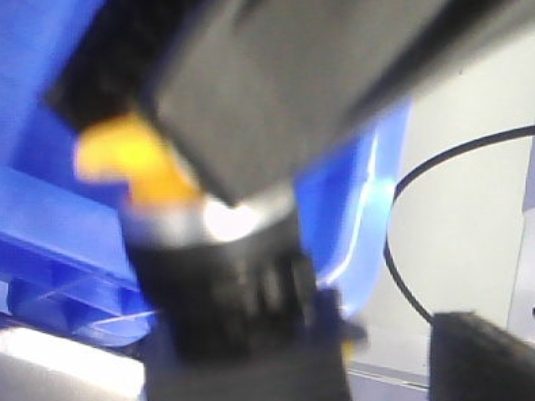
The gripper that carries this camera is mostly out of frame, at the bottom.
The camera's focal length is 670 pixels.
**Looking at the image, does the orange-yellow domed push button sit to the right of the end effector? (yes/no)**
no

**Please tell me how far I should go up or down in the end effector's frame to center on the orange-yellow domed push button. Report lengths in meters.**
0.043 meters up

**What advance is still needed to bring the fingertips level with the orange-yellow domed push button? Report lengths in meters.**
roughly 0.007 meters

